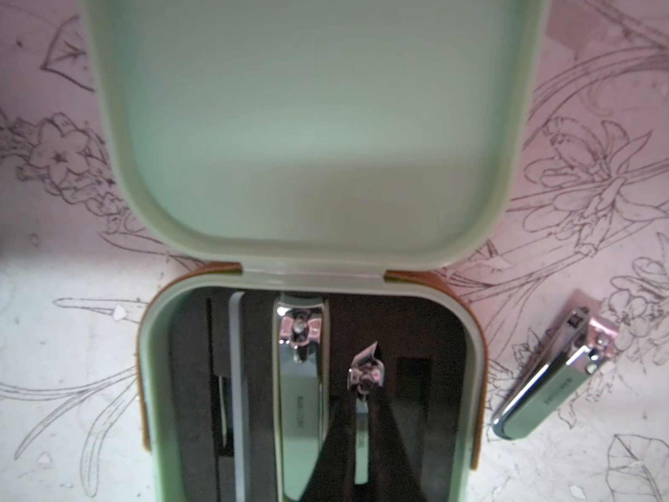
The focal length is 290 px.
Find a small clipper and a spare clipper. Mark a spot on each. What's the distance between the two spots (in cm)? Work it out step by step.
Small clipper: at (364, 371), depth ≈ 9.6 cm
Spare clipper: at (551, 376), depth ≈ 10.1 cm
Gap across the image ≈ 6.6 cm
Depth gap = 10.1 − 9.6 = 0.5 cm
Total distance = √(gap across the image² + depth gap²) = √(6.6² + 0.5²) = 6.6 cm
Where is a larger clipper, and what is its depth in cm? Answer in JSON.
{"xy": [299, 390], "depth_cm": 9.5}
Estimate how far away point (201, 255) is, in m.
0.086
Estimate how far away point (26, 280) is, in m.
0.105
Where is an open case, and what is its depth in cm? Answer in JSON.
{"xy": [474, 346], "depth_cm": 8.9}
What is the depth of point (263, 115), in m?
0.087
